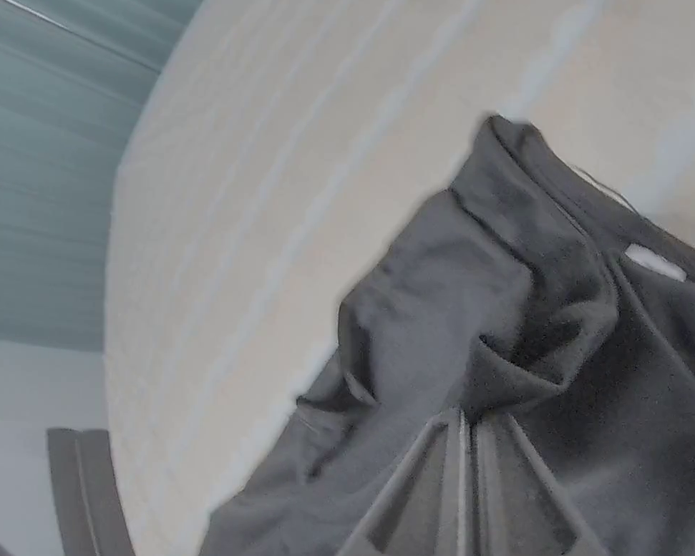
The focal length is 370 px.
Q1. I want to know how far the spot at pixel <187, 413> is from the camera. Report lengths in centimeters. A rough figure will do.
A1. Estimated at 38 cm.

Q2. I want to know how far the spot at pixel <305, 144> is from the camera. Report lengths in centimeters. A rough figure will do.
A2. Around 28 cm.

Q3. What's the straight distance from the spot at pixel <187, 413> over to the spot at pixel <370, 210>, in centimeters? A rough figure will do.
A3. Around 30 cm.

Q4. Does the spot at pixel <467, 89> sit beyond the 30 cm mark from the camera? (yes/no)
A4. no

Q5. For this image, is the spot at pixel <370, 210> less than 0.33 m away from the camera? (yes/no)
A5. yes

